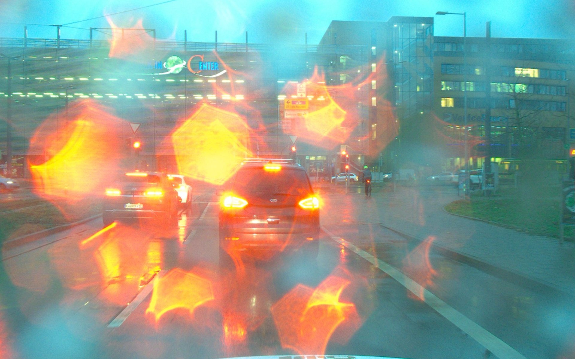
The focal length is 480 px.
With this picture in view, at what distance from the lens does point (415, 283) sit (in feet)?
22.8

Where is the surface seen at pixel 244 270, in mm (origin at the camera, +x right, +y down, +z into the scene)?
(-777, 1465, 7907)

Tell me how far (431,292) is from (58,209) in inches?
644

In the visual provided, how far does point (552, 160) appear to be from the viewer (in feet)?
27.8

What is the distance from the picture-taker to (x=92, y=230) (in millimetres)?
13297

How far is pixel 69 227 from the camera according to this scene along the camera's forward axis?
1317 cm

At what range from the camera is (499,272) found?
26.2 feet

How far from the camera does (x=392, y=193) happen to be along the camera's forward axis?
31.3m

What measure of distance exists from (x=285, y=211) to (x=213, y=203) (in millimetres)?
1206

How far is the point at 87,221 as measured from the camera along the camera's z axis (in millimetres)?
15047

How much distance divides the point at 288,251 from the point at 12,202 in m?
21.1

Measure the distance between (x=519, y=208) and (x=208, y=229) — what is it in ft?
44.9

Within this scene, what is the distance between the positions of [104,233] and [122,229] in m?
0.50

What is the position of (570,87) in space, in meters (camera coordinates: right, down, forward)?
(4.78, -1.47, 8.30)

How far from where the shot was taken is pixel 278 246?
317 inches

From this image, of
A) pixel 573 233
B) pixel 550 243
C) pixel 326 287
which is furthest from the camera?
pixel 573 233

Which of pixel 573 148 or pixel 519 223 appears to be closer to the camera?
pixel 573 148

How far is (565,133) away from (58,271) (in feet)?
28.5

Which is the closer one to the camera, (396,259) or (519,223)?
(396,259)

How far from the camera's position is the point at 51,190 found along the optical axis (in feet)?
104

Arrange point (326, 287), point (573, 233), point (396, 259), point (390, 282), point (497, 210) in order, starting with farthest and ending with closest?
point (497, 210), point (573, 233), point (396, 259), point (326, 287), point (390, 282)

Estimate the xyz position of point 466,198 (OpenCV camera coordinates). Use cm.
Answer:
(833, 100, 2315)

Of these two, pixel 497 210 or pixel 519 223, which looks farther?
pixel 497 210
